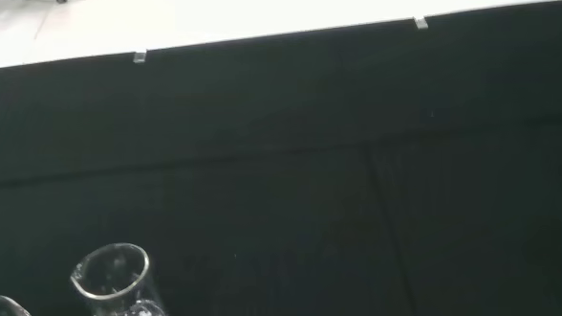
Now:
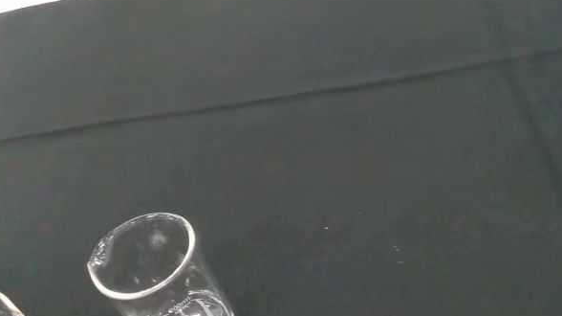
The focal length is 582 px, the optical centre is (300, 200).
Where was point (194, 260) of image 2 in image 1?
[145, 278]
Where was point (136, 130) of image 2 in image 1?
[85, 181]
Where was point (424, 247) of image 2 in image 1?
[301, 269]
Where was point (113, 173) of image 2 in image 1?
[68, 215]
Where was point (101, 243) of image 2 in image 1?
[79, 264]
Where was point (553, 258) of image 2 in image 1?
[381, 275]
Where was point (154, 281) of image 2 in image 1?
[115, 290]
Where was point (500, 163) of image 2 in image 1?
[354, 213]
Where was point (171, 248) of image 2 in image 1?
[130, 269]
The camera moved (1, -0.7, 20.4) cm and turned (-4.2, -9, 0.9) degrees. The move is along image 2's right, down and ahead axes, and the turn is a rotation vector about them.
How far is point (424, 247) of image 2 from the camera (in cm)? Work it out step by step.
Same point in image 1: (301, 269)
Lens distortion: small
Corrected for the turn = (301, 269) rotated by (4.2, 9, -0.9) degrees = (394, 226)
Parallax in x = 394 − 424 = -30 px
Pixels from centre = 394 − 300 = 94 px
Depth = (focal length × move right − pixels from centre × move ahead) / parallax = (582 × 1 − 94 × 20.4) / (-30) = (582 − 1917.6) / (-30) = -1335.6 / (-30) = 44.5 cm
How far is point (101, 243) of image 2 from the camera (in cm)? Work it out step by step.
Same point in image 1: (79, 264)
Lens distortion: small
Corrected for the turn = (79, 264) rotated by (4.2, 9, -0.9) degrees = (180, 222)
Parallax in x = 180 − 101 = 79 px
Pixels from centre = 180 − 300 = -120 px
Depth = (focal length × move right − pixels from centre × move ahead) / parallax = (582 × 1 − (-120) × 20.4) / 79 = (582 − (-2448)) / 79 = 3030 / 79 = 38.4 cm
